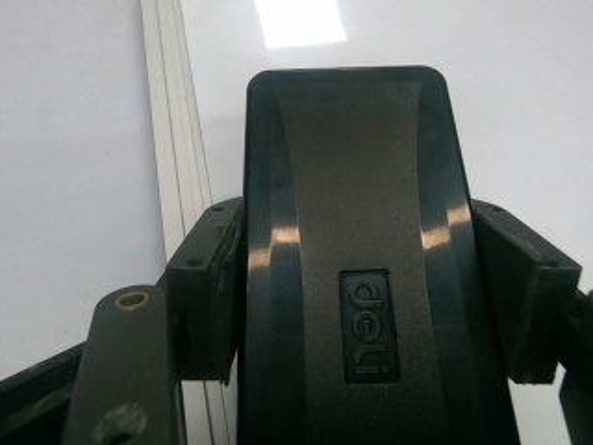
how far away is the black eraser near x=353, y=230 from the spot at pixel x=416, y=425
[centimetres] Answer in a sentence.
My estimate is 3.8 cm.
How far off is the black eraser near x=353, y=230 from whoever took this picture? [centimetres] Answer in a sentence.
That's 8.4 cm.
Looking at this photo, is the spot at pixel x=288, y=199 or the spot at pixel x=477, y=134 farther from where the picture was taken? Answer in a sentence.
That would be the spot at pixel x=477, y=134.
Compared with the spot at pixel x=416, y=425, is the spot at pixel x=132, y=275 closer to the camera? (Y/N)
N
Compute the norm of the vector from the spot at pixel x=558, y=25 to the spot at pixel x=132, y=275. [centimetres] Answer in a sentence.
My estimate is 22.5 cm.
